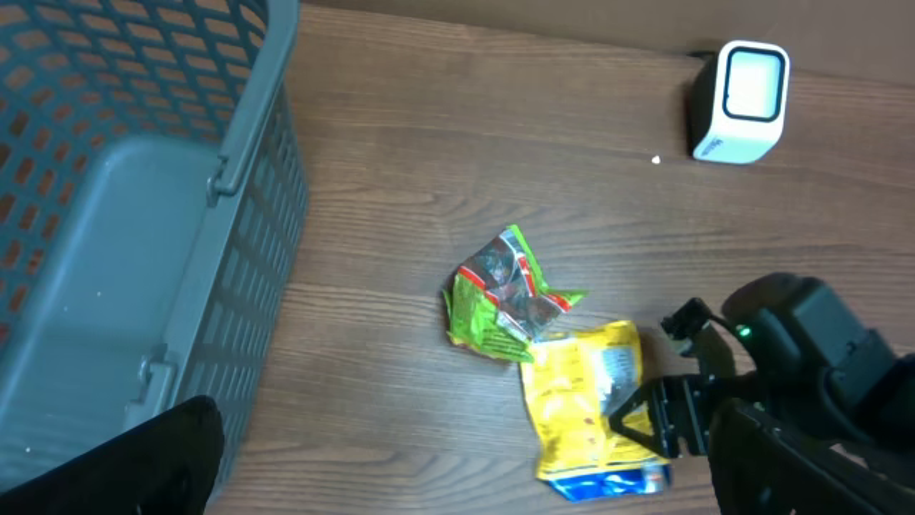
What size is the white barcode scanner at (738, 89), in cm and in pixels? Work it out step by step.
Real span ≈ 14.0 cm
Edges: (731, 162), (744, 41)
Apparent span = √((744 - 731)² + (162 - 41)²) = 122 px
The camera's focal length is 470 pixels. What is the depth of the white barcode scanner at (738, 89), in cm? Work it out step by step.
Depth = focal length · real span / apparent span = 470 · 14.0 / 122 = 53.9 cm
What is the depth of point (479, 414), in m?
0.49
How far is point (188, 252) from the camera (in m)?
0.49
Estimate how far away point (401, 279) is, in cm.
52.0
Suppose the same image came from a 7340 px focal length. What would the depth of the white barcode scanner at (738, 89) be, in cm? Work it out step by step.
Depth = focal length · real span / apparent span = 7340 · 14.0 / 122 = 842.3 cm
